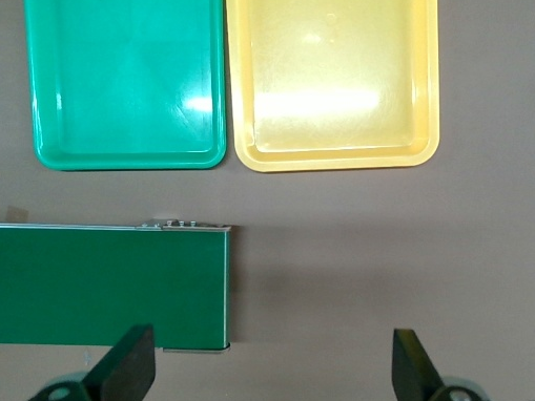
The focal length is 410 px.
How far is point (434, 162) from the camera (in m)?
0.552
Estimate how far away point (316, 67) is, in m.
0.543
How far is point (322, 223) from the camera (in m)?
0.559
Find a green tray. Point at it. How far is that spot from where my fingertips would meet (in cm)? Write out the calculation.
Where the fingertips would meet: at (277, 337), depth ~ 16.4 cm
Green tray: at (125, 33), depth ~ 53.9 cm
Ahead = object depth - fingertip depth = 53.9 - 16.4 = 37.5 cm
Right of the fingertips ~ -22.8 cm
Down from the fingertips ~ -26.9 cm
Distance = sqrt(ahead**2 + right**2 + down**2) = sqrt(37.5**2 + (-22.8)**2 + (-26.9)**2) = 51.5 cm
